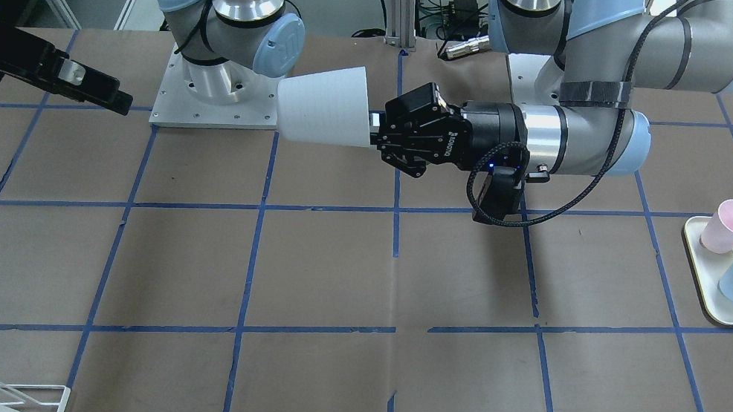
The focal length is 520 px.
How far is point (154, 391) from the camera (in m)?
0.78
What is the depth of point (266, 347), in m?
0.83
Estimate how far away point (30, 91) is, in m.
1.08
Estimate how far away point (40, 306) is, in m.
0.84
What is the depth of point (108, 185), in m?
0.96
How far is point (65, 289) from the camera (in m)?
0.86
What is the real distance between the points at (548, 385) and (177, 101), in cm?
90.9
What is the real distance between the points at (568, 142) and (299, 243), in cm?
54.7
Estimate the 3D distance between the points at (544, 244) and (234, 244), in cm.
55.5
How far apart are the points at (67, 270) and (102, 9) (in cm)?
217.8
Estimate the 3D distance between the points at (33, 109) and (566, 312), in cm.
111.7
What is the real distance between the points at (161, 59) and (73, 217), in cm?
41.9
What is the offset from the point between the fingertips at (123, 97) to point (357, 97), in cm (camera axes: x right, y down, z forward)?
21.9, 0.2, -0.6
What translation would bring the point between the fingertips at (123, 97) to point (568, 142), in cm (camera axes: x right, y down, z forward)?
43.2, 2.7, 6.8
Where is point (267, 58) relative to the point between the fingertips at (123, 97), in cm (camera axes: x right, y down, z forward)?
0.5, -18.7, 39.9
